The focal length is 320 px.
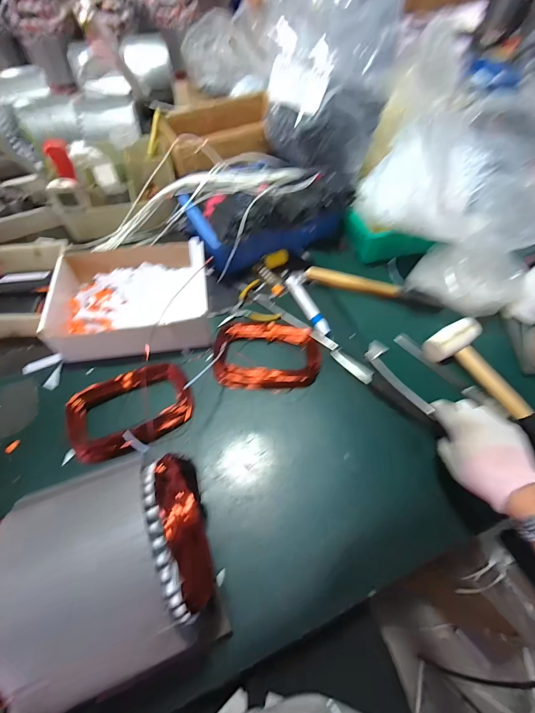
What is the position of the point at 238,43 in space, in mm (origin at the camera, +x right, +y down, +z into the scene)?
(-91, -975, 987)

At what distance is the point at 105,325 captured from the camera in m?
0.52

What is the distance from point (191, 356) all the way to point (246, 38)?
1070 millimetres

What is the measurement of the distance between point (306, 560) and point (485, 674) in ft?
3.43

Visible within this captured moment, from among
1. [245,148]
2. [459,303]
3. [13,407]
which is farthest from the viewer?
[245,148]

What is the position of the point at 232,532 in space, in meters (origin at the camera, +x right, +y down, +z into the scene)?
(-0.045, 0.229, 0.412)

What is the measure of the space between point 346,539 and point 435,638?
92.8 centimetres

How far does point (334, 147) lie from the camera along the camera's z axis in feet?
1.96

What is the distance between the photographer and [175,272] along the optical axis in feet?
1.91

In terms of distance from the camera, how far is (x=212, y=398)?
0.49 m

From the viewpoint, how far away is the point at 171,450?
1.421ft

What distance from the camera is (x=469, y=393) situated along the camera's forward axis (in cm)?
50.1

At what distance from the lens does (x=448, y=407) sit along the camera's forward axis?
440 mm

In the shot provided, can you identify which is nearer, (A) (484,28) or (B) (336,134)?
(B) (336,134)

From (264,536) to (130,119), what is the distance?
85.0cm

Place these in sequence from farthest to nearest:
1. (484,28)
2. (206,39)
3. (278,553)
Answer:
(484,28), (206,39), (278,553)

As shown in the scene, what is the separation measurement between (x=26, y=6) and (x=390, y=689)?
72.87 inches

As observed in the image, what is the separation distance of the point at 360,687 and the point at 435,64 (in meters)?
1.19

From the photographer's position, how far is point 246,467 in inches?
17.81

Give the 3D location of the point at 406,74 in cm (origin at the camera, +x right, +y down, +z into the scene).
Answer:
(28.6, -57.9, 65.0)

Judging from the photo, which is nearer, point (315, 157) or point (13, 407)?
point (13, 407)

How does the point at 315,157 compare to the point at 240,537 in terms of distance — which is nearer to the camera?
the point at 240,537

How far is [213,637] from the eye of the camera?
1.074ft
